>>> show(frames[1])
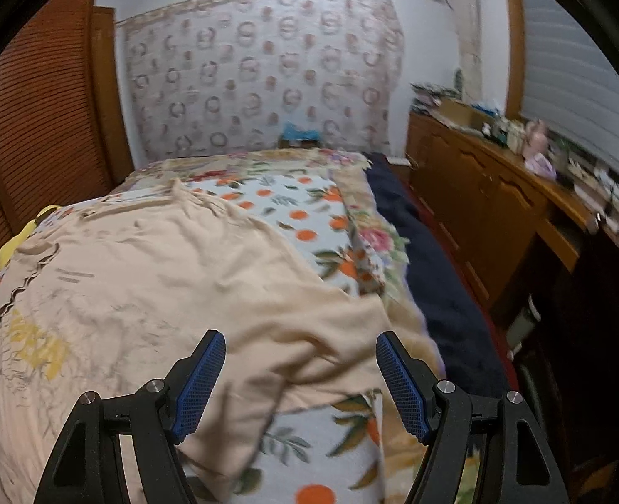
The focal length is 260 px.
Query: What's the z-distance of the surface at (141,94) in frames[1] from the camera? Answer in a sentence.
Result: The depth is 153.6 cm.
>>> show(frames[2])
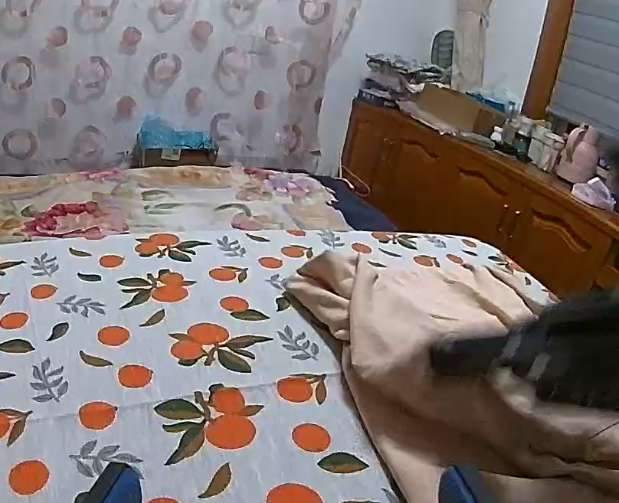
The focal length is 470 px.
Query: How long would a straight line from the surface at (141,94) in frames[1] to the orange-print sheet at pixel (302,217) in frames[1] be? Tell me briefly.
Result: Best guess: 228.9 cm.
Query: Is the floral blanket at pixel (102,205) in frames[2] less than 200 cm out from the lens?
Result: yes
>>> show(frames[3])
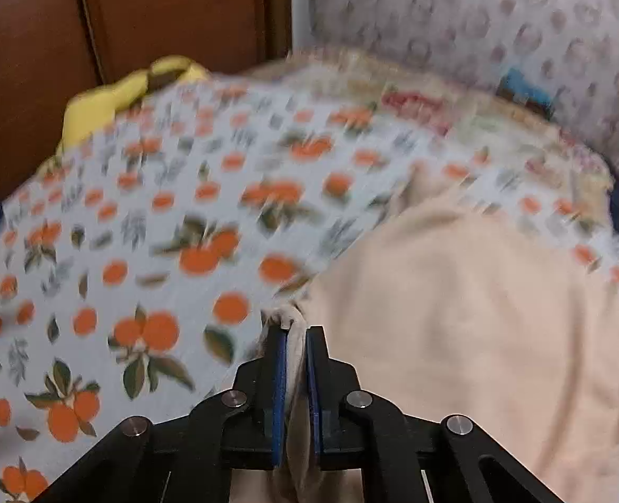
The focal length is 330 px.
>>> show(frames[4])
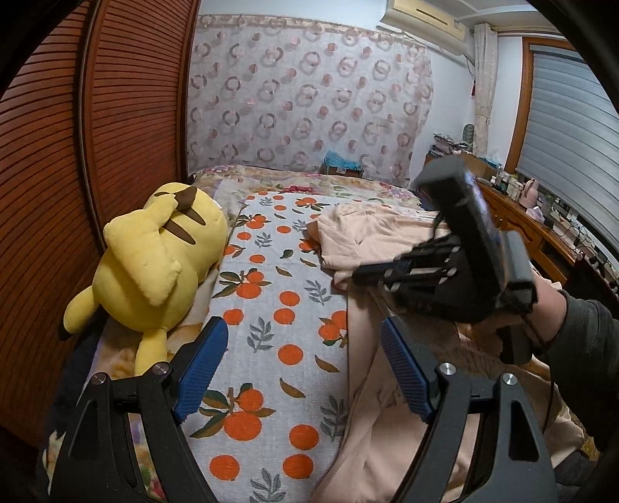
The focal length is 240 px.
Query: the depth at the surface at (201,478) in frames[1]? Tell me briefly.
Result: Somewhere near 9.3 cm.
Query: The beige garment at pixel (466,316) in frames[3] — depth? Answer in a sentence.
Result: I'd say 13.3 cm.
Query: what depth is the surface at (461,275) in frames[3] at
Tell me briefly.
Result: Close to 14.9 cm.
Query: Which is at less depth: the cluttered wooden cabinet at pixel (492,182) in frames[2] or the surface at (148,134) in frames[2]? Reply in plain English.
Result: Looks like the cluttered wooden cabinet at pixel (492,182) in frames[2].
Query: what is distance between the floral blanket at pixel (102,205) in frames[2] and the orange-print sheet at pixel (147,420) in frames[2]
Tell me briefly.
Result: Estimated: 99.4 cm.
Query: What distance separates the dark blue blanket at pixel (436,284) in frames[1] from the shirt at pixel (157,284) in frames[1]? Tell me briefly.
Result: Just about 60.6 cm.
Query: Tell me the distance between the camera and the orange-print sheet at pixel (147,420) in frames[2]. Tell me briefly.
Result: Close to 21.8 cm.
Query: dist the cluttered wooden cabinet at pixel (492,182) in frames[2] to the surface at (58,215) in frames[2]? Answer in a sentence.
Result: I'd say 137.7 cm.
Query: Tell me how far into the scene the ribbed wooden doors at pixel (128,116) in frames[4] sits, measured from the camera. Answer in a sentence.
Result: The camera is 52.0 cm from the ribbed wooden doors at pixel (128,116) in frames[4].
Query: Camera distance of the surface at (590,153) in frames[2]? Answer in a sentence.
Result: Its depth is about 149.9 cm.
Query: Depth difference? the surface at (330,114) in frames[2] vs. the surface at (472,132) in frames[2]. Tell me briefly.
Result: Approximately 52.6 cm.
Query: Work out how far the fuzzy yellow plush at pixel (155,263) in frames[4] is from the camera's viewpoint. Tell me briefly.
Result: Roughly 35.0 cm from the viewpoint.
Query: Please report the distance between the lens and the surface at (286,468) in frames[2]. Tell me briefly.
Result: Looks like 21.0 cm.
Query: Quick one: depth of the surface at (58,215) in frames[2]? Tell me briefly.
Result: About 101.1 cm.
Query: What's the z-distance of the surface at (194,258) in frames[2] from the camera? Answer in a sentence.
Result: The camera is 37.8 cm from the surface at (194,258) in frames[2].
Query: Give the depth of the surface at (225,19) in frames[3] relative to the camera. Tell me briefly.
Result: Maybe 88.0 cm.
